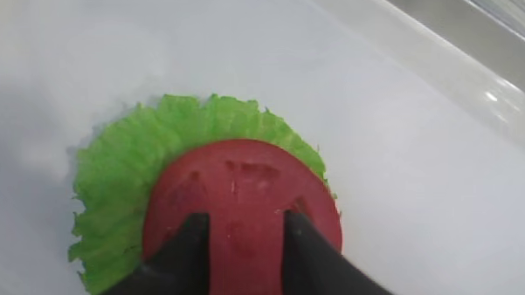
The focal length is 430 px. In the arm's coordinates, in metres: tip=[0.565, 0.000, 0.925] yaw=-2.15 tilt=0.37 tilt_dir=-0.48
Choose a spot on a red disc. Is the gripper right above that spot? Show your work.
Red disc: at (241, 188)
Where the gripper would land: (251, 216)
Gap right in the picture ≈ -0.004 m
Gap up in the picture ≈ 0.012 m
Picture right, in the arm's axes = (cos(yaw), sin(yaw)) = (cos(-2.15), sin(-2.15)) = (-0.547, -0.837)
Picture up, in the arm's axes = (-sin(yaw), cos(yaw)) = (0.837, -0.547)
Move = gap right * picture right + gap up * picture up = -0.004 * (-0.547, -0.837) + 0.012 * (0.837, -0.547) = (0.012, -0.003) m
Target = tip + move = (0.565, 0.000) + (0.012, -0.003) = (0.577, -0.003) m
Distance to move = sqrt(0.012^2 + (-0.003)^2) = 0.012 m
Lined up (within 0.02 m)? 0.012 < 0.02, so yes
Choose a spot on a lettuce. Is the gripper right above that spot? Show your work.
Lettuce: at (109, 183)
Where the gripper would land: (251, 216)
Gap right in the picture ≈ -0.062 m
Gap up in the picture ≈ 0.013 m
Picture right, in the arm's axes = (cos(yaw), sin(yaw)) = (cos(-2.15), sin(-2.15)) = (-0.547, -0.837)
Picture up, in the arm's axes = (-sin(yaw), cos(yaw)) = (0.837, -0.547)
Move = gap right * picture right + gap up * picture up = -0.062 * (-0.547, -0.837) + 0.013 * (0.837, -0.547) = (0.045, 0.045) m
Target = tip + move = (0.565, 0.000) + (0.045, 0.045) = (0.610, 0.045) m
Distance to move = sqrt(0.045^2 + 0.045^2) = 0.064 m
Lined up (within 0.02 m)? 0.064 >= 0.02, so no
